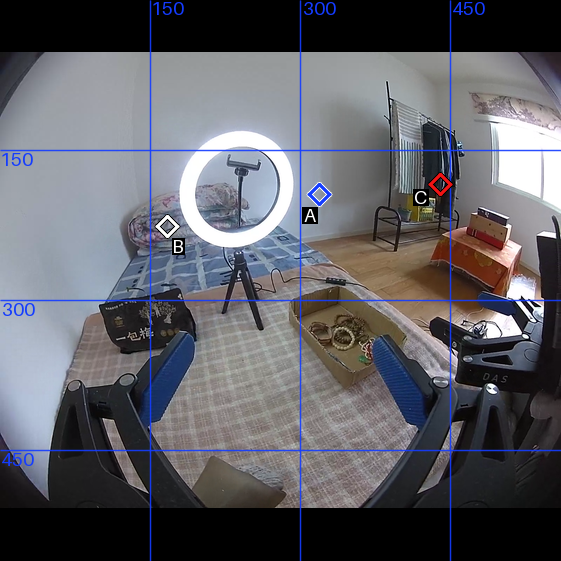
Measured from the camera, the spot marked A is 1.93 m away.
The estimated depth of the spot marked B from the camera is 1.12 m.
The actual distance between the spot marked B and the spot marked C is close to 2.48 m.
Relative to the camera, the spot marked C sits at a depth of 1.66 m.
